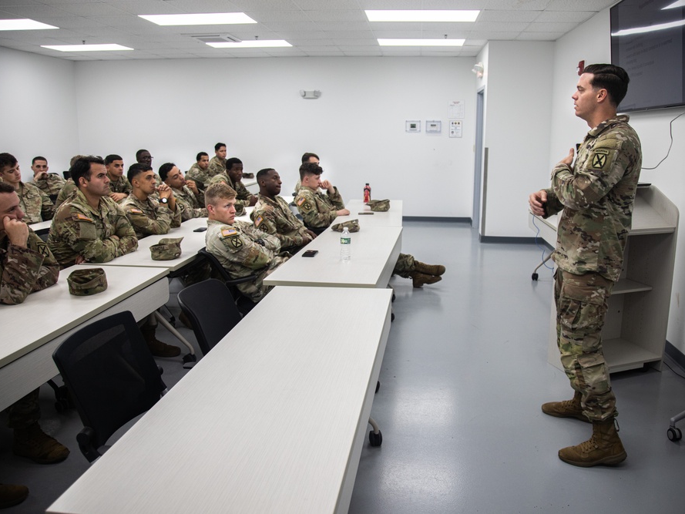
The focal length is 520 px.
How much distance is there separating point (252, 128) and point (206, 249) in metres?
6.49

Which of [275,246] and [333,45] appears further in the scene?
[333,45]

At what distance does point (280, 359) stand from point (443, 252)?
209 inches

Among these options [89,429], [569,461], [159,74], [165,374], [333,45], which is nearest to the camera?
[89,429]

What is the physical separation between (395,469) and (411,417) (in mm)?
488

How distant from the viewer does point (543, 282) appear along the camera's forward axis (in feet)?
18.4

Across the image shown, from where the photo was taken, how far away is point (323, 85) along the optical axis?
922 centimetres

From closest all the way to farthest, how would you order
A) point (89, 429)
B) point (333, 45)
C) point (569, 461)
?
point (89, 429), point (569, 461), point (333, 45)

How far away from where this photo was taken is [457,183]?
922 centimetres

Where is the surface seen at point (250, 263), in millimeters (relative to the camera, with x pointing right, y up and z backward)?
(-628, -42, -3505)

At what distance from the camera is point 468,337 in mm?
4071

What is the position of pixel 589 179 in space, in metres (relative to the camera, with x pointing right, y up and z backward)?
(1.10, 0.35, -2.32)

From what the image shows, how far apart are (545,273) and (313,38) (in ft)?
14.8

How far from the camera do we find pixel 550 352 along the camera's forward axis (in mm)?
3488

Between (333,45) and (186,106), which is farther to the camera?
(186,106)

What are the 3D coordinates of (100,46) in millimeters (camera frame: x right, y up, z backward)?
(-3865, 3360, -8226)

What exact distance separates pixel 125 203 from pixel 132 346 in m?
2.86

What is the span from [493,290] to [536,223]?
1.91 meters

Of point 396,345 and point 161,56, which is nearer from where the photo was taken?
point 396,345

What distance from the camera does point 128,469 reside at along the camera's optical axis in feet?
4.42

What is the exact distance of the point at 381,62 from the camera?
29.5 ft

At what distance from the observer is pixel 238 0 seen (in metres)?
5.26

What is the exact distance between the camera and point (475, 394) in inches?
125
